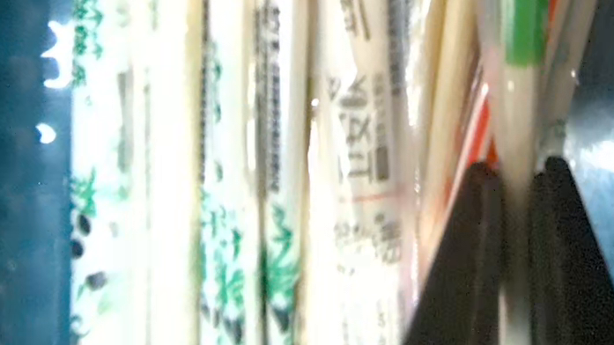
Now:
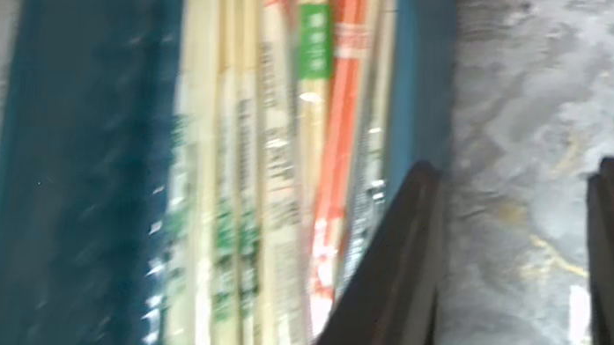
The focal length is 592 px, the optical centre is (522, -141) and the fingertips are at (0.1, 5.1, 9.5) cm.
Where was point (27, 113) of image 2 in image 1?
out of view
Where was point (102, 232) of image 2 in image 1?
out of view
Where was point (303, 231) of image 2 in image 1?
[417, 280]
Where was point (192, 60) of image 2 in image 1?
out of view
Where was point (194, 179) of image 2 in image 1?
[137, 140]
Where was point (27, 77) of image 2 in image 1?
out of view
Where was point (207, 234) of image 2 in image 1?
[179, 257]
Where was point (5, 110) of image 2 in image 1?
out of view
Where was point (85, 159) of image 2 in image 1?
out of view
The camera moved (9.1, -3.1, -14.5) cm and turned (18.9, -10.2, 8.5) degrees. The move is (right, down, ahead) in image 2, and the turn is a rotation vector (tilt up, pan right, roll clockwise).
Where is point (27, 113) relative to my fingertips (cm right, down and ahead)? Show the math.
Same point in image 1: out of view, so can't triangulate
Depth ≈ 22.0 cm
Right of the camera ≈ -18.4 cm
Down from the camera ≈ 8.9 cm
Offset = (right, down, depth) − fingertips = (-18.4, 8.9, 22.0) − (0.1, 5.1, 9.5) = (-18.5, 3.8, 12.5) cm
Between the fingers? no
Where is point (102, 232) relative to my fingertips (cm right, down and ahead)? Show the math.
Same point in image 1: out of view, so can't triangulate
Depth ≈ 24.5 cm
Right of the camera ≈ -17.4 cm
Down from the camera ≈ 14.5 cm
Offset = (right, down, depth) − fingertips = (-17.4, 14.5, 24.5) − (0.1, 5.1, 9.5) = (-17.5, 9.4, 15.0) cm
Between the fingers? no
